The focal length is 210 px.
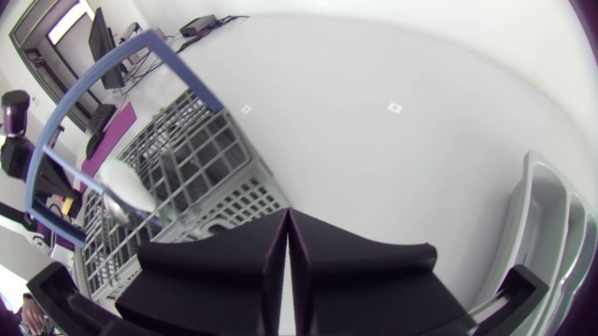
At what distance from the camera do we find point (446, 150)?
0.206 meters

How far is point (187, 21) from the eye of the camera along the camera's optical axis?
108.8cm

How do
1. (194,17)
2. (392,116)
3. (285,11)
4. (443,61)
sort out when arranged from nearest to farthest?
(392,116)
(443,61)
(285,11)
(194,17)

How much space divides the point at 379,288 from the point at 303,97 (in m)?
0.309

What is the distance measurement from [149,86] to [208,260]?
830 millimetres

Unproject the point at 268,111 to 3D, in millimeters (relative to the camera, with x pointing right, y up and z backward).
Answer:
(-34, 72, -328)

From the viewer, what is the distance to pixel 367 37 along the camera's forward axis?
381 mm

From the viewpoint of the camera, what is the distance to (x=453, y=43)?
30.8 cm

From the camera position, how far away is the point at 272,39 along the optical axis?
1.611 ft

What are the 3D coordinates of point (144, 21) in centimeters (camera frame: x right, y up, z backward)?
(-170.0, 157.8, -164.8)

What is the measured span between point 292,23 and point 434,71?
415 mm

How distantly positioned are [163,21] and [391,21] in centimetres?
188.3

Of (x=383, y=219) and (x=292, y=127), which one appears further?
(x=292, y=127)

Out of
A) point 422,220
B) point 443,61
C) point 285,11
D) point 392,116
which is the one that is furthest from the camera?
point 285,11

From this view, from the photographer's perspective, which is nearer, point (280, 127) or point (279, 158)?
point (279, 158)

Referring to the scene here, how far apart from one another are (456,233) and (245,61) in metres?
0.511

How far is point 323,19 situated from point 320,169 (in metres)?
0.471

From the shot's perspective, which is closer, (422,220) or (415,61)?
(422,220)

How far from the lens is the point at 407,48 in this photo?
1.082 ft

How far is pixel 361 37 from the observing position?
387mm

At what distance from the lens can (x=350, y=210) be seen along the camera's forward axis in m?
0.208

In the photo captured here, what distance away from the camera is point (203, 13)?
90.0cm

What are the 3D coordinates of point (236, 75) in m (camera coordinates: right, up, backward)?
(-0.118, 0.181, -0.433)
